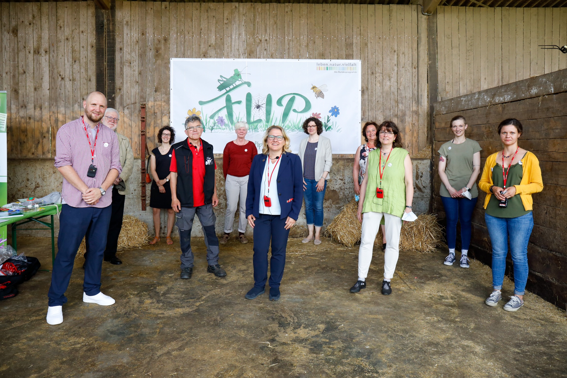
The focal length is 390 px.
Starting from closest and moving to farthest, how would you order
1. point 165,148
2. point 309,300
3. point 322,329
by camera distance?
1. point 322,329
2. point 309,300
3. point 165,148

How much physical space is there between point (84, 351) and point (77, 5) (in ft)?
16.9

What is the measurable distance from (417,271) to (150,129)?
406 cm

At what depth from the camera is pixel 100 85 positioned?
5.63 metres

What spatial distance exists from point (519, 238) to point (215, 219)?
2.70m

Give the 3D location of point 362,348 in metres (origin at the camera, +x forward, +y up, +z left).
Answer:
(2.46, -1.00, -0.50)

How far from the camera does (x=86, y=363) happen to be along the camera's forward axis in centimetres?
225

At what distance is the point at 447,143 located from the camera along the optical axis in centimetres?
436

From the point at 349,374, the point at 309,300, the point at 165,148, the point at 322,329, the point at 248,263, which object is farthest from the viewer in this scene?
the point at 165,148

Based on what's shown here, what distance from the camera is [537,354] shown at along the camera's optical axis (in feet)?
7.80

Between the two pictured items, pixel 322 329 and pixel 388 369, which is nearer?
pixel 388 369

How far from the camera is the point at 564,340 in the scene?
2566 mm

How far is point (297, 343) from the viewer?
252cm

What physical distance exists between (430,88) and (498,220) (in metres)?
3.28

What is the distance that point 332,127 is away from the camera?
5789 mm

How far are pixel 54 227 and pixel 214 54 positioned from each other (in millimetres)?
3175

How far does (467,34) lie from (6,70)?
22.1 ft

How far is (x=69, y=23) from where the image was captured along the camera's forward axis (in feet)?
18.4

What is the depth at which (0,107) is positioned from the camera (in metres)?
4.29

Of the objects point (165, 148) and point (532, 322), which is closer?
point (532, 322)

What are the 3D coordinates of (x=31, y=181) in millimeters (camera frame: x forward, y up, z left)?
(5570, 110, 3569)

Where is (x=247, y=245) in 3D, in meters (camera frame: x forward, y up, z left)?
(5.21, -0.74, 0.47)

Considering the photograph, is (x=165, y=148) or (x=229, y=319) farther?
(x=165, y=148)
